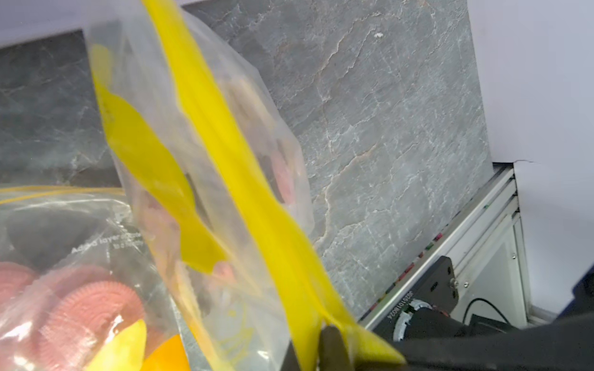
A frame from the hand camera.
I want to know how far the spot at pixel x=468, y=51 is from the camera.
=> In this image, the depth of the spot at pixel x=468, y=51 is roughly 40.5 centimeters.
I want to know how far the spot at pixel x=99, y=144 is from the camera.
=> In this image, the depth of the spot at pixel x=99, y=144 is roughly 18.8 centimeters.
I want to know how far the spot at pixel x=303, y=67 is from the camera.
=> In this image, the depth of the spot at pixel x=303, y=67 is roughly 26.2 centimeters.
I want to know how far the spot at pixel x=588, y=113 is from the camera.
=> In this image, the depth of the spot at pixel x=588, y=113 is roughly 39.2 centimeters.
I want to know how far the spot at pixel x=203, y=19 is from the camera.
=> In this image, the depth of the spot at pixel x=203, y=19 is roughly 21.2 centimeters.
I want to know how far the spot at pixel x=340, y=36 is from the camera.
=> In this image, the depth of the spot at pixel x=340, y=36 is roughly 28.1 centimeters.
